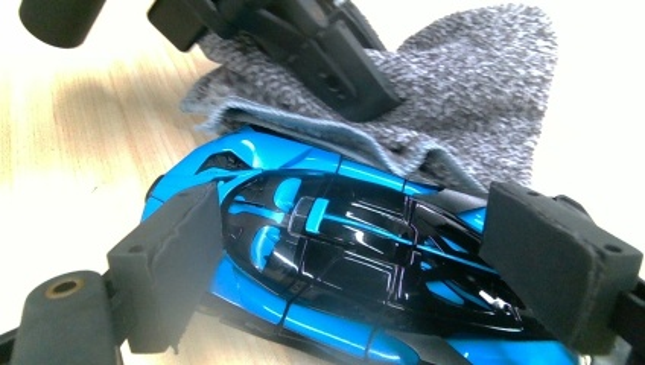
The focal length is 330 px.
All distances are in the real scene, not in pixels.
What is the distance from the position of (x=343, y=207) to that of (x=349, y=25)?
73 mm

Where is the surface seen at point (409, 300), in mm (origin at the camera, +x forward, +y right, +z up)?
(91, 24, -33)

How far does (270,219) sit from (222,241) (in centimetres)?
1.6

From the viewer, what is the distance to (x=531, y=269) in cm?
7.0

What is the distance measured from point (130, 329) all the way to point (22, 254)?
0.307 ft

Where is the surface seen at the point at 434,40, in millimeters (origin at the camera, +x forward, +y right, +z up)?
(138, 47, 59)

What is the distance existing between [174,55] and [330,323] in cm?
16.9

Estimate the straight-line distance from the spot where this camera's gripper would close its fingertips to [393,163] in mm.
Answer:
22

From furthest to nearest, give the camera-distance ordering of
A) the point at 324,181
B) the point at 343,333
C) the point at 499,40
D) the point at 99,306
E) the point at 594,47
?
the point at 594,47 > the point at 499,40 > the point at 324,181 > the point at 343,333 > the point at 99,306

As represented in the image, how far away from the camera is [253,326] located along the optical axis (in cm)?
9.4

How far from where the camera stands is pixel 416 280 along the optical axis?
9.3 centimetres

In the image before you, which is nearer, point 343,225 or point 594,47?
point 343,225

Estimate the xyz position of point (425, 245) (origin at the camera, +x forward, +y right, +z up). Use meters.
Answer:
(0.098, 0.031, -0.019)

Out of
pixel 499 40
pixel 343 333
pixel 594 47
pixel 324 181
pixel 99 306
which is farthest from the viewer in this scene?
pixel 594 47

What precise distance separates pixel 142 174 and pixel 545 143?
0.192 meters

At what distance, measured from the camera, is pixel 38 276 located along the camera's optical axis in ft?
0.381

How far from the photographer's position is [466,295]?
92 millimetres

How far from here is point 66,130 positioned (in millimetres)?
153

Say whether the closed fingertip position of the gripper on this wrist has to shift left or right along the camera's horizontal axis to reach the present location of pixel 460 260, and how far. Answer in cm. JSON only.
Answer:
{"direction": "right", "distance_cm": 3.0}

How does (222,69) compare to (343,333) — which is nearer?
(343,333)

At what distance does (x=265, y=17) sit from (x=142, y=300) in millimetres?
79

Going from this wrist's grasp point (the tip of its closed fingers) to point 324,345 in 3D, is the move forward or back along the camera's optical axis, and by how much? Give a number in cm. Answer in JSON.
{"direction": "back", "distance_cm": 2.2}

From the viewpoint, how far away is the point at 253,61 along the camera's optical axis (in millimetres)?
116

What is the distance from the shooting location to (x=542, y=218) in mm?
67

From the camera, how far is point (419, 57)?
12.5 cm

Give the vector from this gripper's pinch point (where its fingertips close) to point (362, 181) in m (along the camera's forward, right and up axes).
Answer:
(0.000, 0.005, 0.007)

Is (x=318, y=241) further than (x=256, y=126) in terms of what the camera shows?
No
